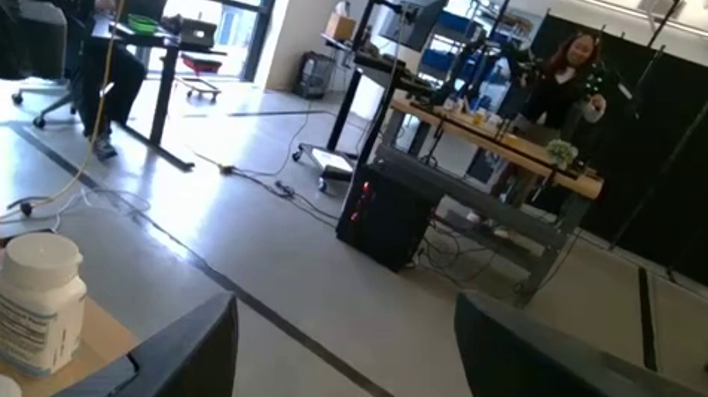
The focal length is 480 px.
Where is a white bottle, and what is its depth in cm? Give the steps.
Pixel: (39, 289)
Opposite edges: (37, 234), (37, 375)
Apparent span = 375 - 234 = 141 px
True span ≈ 9.0 cm
Depth = focal length · true span / apparent span = 480 · 9.0 / 141 = 30.6 cm
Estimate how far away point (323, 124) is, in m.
4.981
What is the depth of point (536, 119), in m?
2.812
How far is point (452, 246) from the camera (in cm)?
334.4
